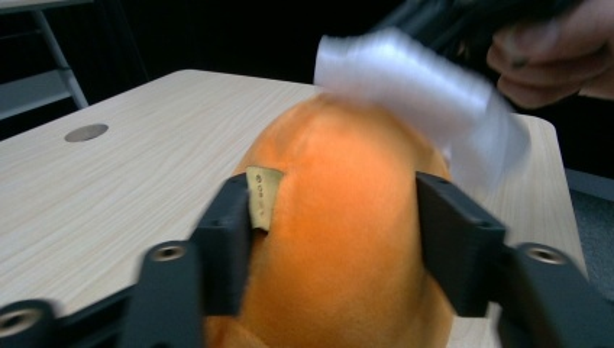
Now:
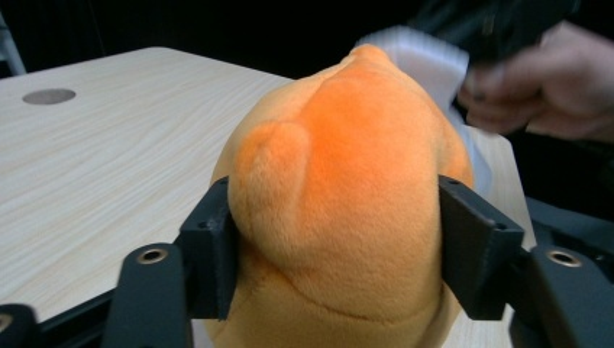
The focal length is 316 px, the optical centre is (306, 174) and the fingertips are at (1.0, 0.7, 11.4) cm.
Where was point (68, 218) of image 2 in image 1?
[92, 250]
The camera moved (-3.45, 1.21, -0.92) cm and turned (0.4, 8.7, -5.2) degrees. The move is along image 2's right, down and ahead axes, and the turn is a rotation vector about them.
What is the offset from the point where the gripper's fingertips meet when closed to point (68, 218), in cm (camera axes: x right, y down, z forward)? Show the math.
Same point in image 1: (92, 250)
Lens distortion: small
Without the rotation = (92, 250) rotated by (-0.4, -8.7, 5.2) degrees = (6, 238)
Disparity in x = 6 - 68 = -62 px
Pixels from centre = 6 - 306 = -300 px
Depth = (focal length * move right - pixels from centre * move ahead) / disparity = (316 * (-3.45) - (-300) * (-0.92)) / (-62) = (-1090.2 - 276) / (-62) = -1366.2 / (-62) = 22.0 cm
Right of the camera: about -16.8 cm
Down from the camera: about 3.1 cm
From the fingertips = (right, down, depth) - fingertips = (-16.8, 3.1, 22.0) - (1.0, 0.7, 11.4) = (-17.8, 2.4, 10.6) cm
Between the fingers? no
